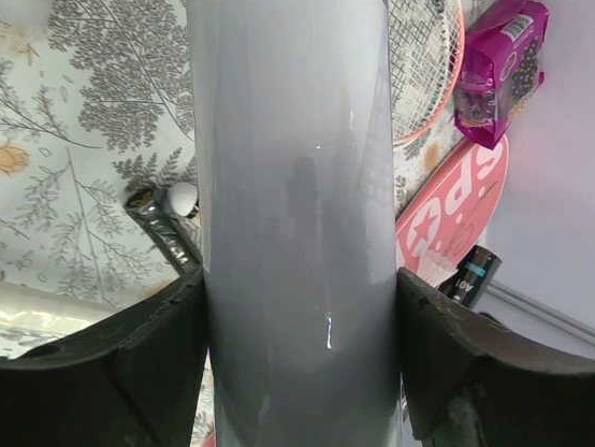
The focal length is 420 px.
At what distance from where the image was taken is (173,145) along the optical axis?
329mm

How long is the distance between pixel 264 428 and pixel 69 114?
24.4cm

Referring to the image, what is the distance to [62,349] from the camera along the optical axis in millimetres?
76

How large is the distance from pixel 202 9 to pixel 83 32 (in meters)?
0.194

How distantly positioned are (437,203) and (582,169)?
0.840 feet

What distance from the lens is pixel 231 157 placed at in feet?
0.357

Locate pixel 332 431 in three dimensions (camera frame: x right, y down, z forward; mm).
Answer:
(9, 56, 113)

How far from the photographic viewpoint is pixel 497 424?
0.212ft

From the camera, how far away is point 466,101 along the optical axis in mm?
570

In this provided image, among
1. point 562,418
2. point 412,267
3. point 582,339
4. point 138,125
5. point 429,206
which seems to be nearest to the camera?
point 562,418

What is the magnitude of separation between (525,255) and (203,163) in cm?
94.8

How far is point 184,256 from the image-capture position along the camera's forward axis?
347 mm

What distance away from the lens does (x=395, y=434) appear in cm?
12.4

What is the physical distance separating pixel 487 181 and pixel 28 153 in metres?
0.696

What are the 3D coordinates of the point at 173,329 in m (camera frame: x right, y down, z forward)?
(-0.030, 0.026, 0.103)

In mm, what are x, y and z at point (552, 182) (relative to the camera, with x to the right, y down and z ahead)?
(452, -73, 725)

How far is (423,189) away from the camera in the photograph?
617mm

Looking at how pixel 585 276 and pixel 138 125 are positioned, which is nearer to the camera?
pixel 138 125

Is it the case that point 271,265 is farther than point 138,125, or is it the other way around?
point 138,125

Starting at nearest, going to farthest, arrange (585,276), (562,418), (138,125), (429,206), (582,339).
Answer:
(562,418) < (138,125) < (429,206) < (585,276) < (582,339)

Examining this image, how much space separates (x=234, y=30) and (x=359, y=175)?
0.159ft

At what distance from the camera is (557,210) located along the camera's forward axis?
2.486 ft

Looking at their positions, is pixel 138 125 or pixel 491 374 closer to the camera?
pixel 491 374
